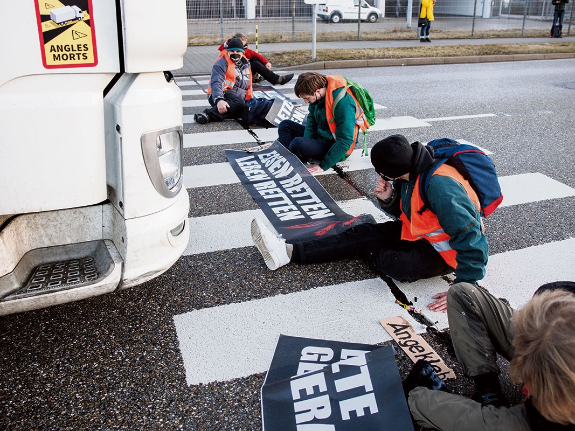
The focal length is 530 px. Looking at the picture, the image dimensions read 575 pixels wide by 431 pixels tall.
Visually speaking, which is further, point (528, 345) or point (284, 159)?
point (284, 159)

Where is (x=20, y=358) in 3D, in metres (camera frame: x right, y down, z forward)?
(-1.31, 0.70, 2.63)

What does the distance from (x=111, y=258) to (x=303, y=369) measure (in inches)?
40.8

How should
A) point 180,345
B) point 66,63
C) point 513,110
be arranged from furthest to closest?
point 513,110 → point 180,345 → point 66,63

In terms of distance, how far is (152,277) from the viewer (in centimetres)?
263

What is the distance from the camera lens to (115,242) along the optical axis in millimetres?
2541

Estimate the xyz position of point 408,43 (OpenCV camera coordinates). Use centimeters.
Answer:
(414, -589, 1825)

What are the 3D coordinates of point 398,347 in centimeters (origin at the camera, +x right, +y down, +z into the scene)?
(57, 68, 274)

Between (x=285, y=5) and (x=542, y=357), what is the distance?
65.7 feet

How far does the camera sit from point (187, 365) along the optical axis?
2.60 m

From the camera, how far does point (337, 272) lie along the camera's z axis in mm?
3485

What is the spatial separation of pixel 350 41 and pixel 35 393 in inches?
714

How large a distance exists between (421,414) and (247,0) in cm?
1933

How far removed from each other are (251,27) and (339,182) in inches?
621

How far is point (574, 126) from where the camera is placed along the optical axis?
281 inches

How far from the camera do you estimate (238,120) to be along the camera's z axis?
7.53 metres

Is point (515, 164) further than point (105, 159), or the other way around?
point (515, 164)

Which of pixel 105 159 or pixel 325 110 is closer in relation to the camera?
pixel 105 159

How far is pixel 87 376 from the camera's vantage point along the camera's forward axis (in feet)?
8.25

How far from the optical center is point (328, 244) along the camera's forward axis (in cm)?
353

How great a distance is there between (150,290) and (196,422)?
1148mm

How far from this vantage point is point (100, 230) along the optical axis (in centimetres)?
253

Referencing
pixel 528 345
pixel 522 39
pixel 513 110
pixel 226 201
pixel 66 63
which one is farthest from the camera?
pixel 522 39
